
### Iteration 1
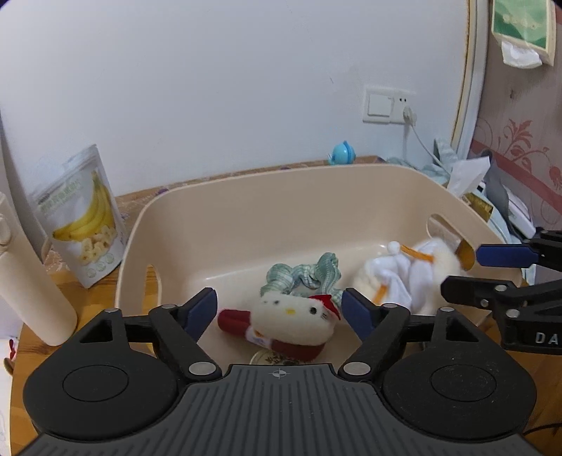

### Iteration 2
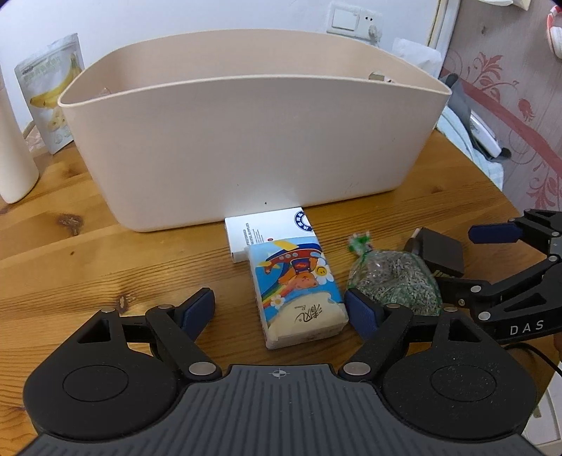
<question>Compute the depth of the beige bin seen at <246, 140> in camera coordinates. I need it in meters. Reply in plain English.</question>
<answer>It's 0.137 m away.</answer>
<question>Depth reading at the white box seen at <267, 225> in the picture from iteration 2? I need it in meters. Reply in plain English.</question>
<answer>Close to 0.187 m.</answer>
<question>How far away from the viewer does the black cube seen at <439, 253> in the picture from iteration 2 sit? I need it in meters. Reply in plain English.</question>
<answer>About 0.163 m from the camera.</answer>
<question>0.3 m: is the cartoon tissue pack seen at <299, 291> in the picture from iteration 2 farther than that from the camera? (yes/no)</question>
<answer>No</answer>
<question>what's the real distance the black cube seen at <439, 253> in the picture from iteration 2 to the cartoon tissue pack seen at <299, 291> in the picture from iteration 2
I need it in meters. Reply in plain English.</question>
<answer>I'd say 0.107 m.</answer>
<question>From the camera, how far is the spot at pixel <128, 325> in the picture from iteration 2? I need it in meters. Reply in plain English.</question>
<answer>Somewhere near 0.084 m.</answer>
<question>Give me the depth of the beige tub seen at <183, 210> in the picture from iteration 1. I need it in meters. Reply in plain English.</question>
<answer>About 0.241 m from the camera.</answer>
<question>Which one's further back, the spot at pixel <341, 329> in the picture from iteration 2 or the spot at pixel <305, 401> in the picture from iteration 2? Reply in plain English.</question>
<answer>The spot at pixel <341, 329> in the picture from iteration 2, I'd say.</answer>
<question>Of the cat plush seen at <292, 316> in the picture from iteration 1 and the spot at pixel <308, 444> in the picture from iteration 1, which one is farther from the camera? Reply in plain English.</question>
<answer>The farther one is the cat plush seen at <292, 316> in the picture from iteration 1.</answer>
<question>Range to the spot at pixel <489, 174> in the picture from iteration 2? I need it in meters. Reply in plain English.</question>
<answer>About 0.468 m.</answer>
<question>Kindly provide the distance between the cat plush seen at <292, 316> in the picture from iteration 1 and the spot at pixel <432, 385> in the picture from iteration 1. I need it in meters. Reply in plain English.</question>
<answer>It's about 0.149 m.</answer>
